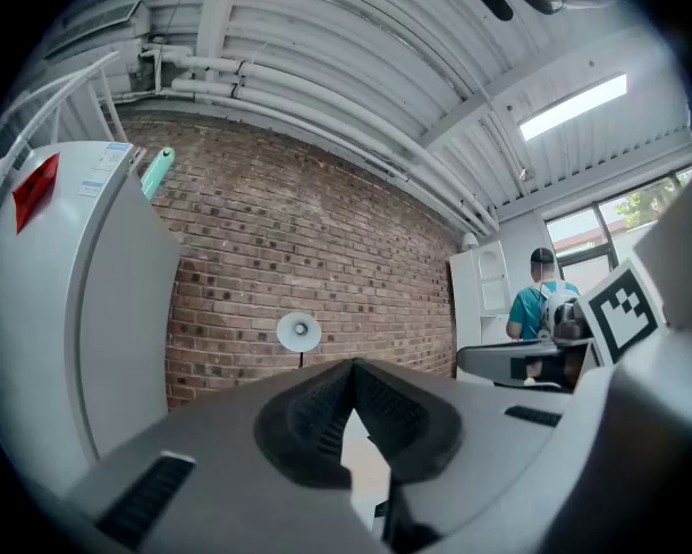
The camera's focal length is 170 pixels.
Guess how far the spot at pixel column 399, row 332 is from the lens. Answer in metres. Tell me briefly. Measured from the camera, the spot at pixel column 399, row 332 is 1.175 m away.
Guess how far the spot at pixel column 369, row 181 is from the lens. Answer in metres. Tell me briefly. Measured from the camera, the spot at pixel column 369, row 181 is 1.340 m away.
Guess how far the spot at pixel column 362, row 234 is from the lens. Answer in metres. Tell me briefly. Measured from the camera, the spot at pixel column 362, row 234 is 1.173 m away.
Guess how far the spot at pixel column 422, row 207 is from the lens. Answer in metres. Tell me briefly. Measured from the camera, the spot at pixel column 422, row 207 is 1.712 m away.
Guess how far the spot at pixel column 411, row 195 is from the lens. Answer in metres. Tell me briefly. Measured from the camera, the spot at pixel column 411, row 195 is 1.639 m away.
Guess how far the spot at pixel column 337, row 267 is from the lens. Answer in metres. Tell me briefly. Measured from the camera, the spot at pixel column 337, row 267 is 1.021 m away.
